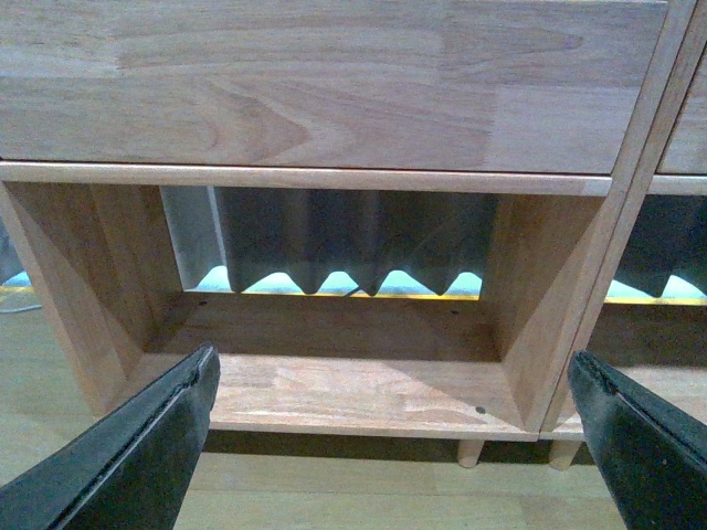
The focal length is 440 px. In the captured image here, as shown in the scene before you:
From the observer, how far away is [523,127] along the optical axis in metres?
0.365

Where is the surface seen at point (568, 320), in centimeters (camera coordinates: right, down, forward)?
(23.1, 5.4, 47.0)

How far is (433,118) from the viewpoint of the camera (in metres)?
0.364

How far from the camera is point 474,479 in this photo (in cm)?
68.0

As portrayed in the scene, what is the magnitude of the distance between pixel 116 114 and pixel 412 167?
10.11 inches

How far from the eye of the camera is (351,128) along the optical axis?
368 millimetres

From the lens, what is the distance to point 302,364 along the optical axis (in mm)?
670

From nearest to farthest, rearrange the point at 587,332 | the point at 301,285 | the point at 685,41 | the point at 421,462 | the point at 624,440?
the point at 624,440, the point at 685,41, the point at 587,332, the point at 421,462, the point at 301,285

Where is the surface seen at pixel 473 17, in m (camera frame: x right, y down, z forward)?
(0.089, -0.188, 0.324)

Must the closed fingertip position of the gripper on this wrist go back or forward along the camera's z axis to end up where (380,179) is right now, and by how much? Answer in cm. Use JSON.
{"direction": "forward", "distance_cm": 28.5}

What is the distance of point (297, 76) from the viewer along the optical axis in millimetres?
351

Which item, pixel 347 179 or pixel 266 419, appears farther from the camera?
pixel 266 419

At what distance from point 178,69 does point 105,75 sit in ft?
0.203

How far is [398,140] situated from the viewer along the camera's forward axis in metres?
0.369

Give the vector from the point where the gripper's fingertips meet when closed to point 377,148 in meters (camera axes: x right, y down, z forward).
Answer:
(0.012, -0.124, 0.271)

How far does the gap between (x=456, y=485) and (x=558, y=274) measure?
0.390 meters

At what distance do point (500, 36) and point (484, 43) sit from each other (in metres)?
0.013

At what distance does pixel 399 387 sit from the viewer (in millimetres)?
632

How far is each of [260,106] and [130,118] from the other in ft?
0.370

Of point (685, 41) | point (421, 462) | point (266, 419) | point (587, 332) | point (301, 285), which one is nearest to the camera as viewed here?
point (685, 41)

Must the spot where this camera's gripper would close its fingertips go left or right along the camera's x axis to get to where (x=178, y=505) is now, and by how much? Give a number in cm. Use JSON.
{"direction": "left", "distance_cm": 4.3}

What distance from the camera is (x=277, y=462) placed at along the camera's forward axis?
2.299ft

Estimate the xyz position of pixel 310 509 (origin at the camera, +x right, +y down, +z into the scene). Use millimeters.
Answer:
(-60, 345, 632)

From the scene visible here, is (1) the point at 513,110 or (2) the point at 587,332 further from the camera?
(2) the point at 587,332

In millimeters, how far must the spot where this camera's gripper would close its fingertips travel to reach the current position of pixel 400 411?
526

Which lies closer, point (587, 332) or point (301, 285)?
point (587, 332)

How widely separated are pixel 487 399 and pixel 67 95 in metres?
0.593
